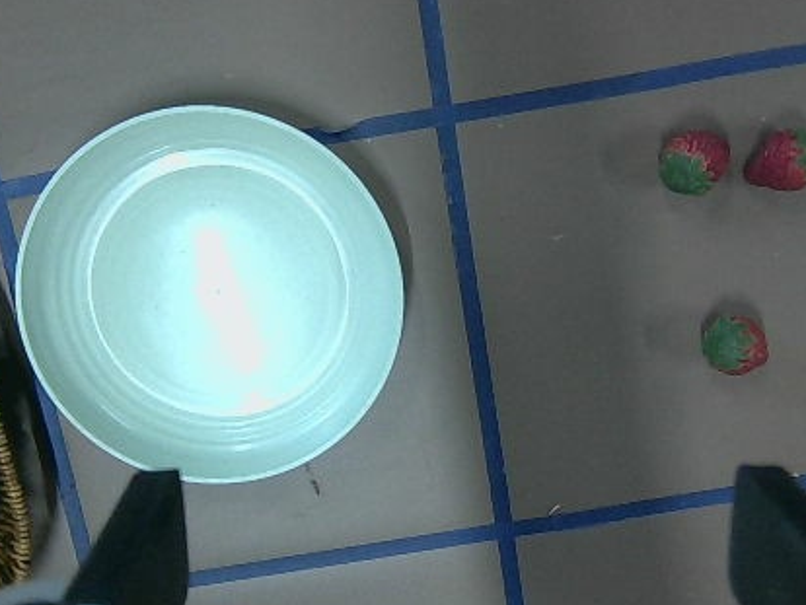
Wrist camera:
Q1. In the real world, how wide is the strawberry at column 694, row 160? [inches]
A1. About 1.3 inches.

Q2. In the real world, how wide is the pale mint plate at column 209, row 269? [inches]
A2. About 7.7 inches.

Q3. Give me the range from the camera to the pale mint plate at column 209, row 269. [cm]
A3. Maybe 47.6 centimetres.

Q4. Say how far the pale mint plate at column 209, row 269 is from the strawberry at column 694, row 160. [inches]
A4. Roughly 9.8 inches.

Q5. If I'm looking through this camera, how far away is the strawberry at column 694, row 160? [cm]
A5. 44.3 centimetres, roughly.

